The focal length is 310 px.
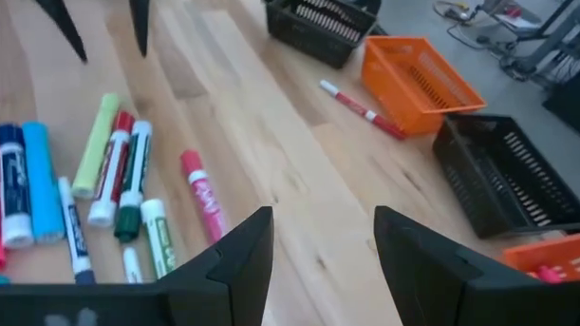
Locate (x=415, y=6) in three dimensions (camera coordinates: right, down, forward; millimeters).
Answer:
(1192, -1490, 2891)

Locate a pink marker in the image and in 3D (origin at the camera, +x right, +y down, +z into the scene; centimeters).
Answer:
[203, 201], at (-7.6, 3.4, 27.2)

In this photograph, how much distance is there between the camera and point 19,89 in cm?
31.8

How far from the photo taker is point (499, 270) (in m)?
0.061

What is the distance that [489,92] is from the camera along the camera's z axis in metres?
2.247

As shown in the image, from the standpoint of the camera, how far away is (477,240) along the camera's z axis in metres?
0.327

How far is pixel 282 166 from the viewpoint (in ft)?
1.089

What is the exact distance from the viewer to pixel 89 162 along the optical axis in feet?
0.880

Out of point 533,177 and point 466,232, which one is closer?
point 466,232

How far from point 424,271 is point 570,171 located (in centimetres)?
250.2

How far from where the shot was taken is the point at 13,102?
30.7cm

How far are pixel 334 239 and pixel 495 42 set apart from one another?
3235 millimetres

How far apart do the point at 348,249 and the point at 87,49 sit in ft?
1.252

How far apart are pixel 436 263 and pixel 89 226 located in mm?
271

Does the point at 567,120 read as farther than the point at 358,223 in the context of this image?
Yes

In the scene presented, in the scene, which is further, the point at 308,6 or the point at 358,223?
the point at 308,6

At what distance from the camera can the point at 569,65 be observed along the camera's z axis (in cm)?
238.2

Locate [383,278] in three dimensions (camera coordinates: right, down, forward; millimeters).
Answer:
(86, 105, 280)
